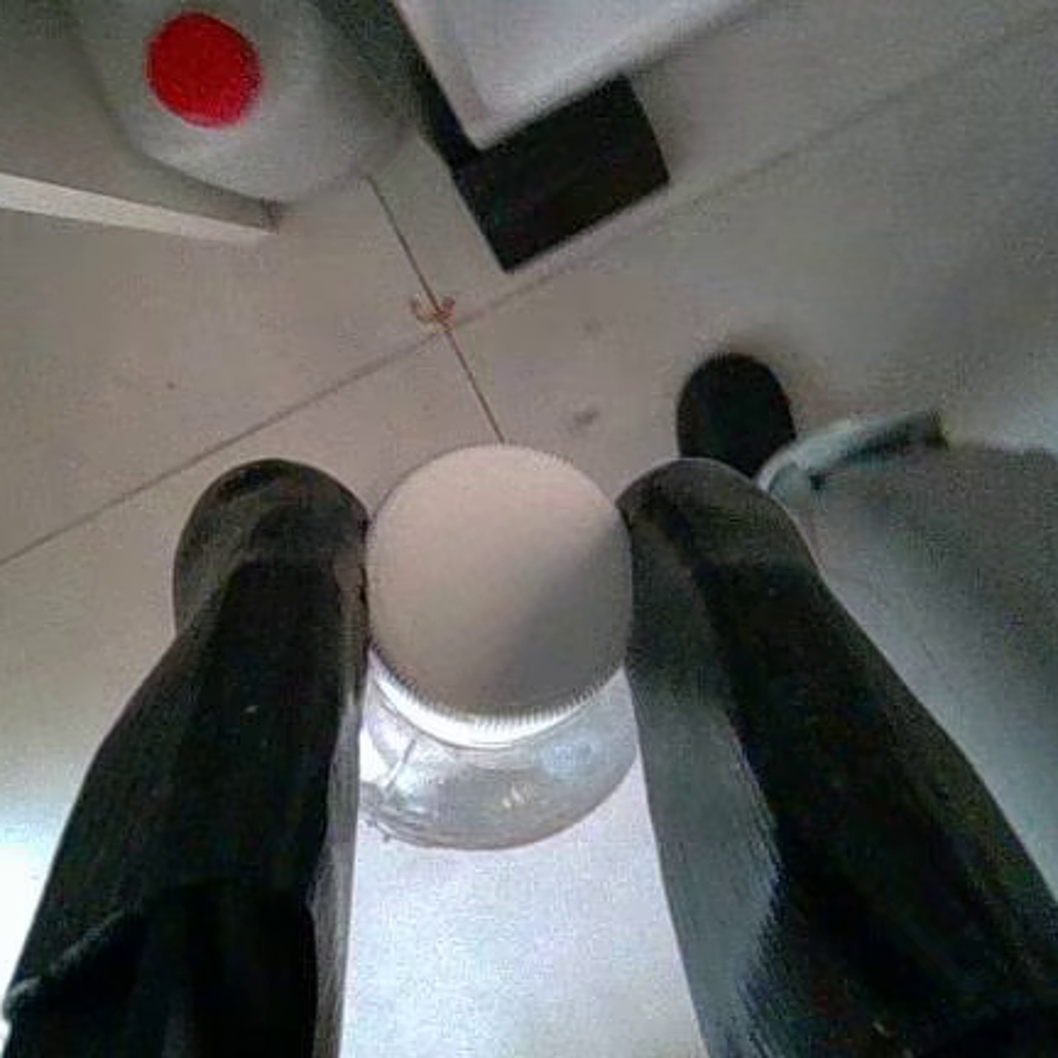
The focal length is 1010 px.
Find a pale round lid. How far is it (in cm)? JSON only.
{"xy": [500, 581], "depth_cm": 9.4}
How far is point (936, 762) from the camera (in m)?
0.06
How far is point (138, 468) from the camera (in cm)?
74.0
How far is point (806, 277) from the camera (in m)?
0.62
